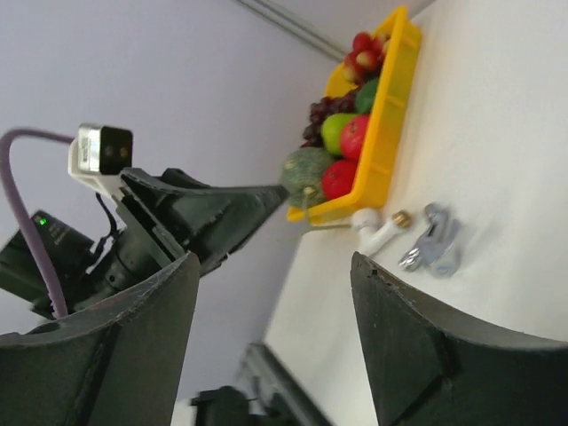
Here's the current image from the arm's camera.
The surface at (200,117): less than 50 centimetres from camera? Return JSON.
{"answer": false}
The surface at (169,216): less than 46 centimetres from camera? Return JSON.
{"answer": true}
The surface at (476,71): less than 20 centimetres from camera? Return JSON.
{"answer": false}
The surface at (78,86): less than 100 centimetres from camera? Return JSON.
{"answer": true}
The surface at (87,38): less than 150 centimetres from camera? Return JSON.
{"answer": true}
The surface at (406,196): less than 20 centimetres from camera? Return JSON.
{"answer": false}
